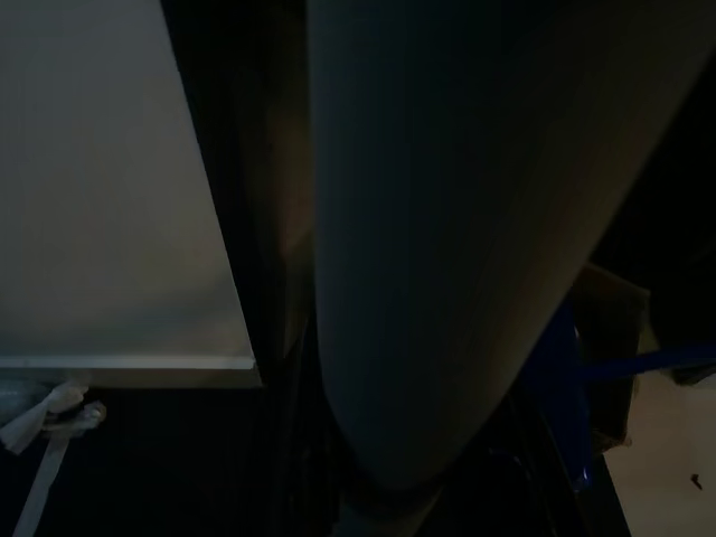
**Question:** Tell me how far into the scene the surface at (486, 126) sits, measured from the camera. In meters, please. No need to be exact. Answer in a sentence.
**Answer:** The range from the camera to the surface at (486, 126) is 0.04 meters.

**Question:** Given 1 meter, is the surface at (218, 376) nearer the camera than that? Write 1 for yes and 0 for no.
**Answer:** 1

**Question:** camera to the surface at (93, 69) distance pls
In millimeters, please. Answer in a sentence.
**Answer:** The estimated depth of the surface at (93, 69) from the camera is 345 millimeters.

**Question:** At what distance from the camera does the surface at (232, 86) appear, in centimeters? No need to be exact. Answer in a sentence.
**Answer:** The surface at (232, 86) has a depth from the camera of 36 centimeters.

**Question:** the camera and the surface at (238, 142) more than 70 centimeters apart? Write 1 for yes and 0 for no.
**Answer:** 0

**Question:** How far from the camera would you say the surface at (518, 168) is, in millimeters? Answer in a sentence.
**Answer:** The surface at (518, 168) lies at roughly 45 millimeters from the camera.

